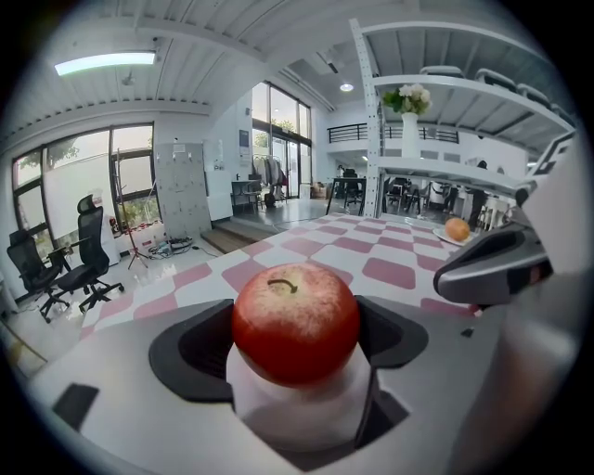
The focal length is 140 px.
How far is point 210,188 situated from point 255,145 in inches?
89.03

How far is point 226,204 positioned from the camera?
2.739 metres

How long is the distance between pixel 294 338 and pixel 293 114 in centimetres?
664.7

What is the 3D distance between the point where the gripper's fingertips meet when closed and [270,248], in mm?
200

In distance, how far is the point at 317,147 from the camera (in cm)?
521.5

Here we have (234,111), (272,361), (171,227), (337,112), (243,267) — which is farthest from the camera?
(337,112)

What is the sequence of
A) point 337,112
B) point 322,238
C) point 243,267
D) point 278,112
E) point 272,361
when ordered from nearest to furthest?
point 272,361, point 243,267, point 322,238, point 278,112, point 337,112

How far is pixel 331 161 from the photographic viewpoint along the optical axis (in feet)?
19.185

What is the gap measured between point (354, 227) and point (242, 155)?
373.8 centimetres

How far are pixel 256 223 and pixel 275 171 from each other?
7.525ft

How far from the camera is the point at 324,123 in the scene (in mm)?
5146

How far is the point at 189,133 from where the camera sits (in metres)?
2.082

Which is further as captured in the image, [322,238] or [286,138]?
[286,138]

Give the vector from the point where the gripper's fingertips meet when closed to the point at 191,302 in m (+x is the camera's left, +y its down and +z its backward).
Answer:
(0.141, 0.034, -0.034)

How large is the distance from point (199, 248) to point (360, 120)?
7.041 metres

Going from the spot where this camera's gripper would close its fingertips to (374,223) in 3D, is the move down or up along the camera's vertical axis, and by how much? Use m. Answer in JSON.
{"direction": "up", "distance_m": 0.094}

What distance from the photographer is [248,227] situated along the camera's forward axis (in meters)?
2.324

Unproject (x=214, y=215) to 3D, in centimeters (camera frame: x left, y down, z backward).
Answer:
(164.3, -37.4, -259.4)

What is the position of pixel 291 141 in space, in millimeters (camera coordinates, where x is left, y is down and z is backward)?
(163, -3595, -4847)

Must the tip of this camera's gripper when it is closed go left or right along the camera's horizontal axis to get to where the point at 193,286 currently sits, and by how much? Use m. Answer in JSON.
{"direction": "left", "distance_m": 0.160}

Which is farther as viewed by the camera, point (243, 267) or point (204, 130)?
point (204, 130)

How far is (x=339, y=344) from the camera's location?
6.7 centimetres

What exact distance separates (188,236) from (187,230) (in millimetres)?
108

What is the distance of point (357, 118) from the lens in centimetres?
459.0

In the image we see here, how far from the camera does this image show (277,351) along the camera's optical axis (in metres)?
0.063

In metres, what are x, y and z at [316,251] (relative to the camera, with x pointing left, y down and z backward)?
(-0.042, 0.036, -0.277)
